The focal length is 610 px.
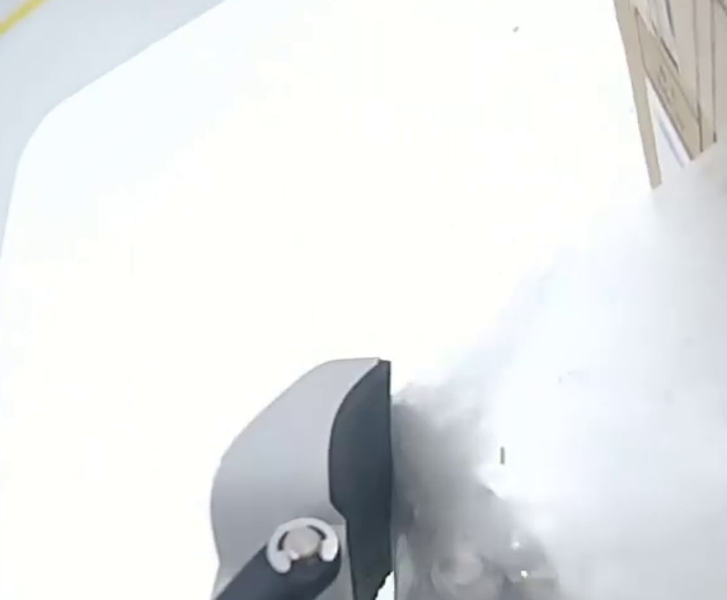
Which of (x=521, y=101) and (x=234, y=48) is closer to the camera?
(x=521, y=101)

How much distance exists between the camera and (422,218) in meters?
0.285

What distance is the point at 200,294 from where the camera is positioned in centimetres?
34.0

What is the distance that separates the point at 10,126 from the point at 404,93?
2.068m

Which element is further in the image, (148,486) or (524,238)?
(148,486)

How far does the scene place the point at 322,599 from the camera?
7.5 cm

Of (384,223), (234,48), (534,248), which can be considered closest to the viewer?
(534,248)

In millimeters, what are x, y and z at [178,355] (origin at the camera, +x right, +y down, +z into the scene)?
(-99, 30, 330)

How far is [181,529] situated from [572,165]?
241 mm

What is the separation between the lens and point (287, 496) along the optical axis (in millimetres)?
87

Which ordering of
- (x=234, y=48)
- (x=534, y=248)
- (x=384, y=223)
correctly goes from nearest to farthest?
1. (x=534, y=248)
2. (x=384, y=223)
3. (x=234, y=48)

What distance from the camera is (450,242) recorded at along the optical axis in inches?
10.71

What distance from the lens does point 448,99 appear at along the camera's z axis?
0.306 metres

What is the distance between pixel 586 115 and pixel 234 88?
223mm

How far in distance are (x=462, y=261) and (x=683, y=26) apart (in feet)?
0.555

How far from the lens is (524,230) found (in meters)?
0.256

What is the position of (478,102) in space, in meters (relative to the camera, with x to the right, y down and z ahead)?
(0.053, -0.090, 0.296)

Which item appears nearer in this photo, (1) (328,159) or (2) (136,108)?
(1) (328,159)

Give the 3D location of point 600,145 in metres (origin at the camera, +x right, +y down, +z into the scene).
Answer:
(0.096, -0.062, 0.255)

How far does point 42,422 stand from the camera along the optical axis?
0.368 metres

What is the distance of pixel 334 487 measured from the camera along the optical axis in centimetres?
8.6

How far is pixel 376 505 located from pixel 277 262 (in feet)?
0.769

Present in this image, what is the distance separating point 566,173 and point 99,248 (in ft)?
0.960
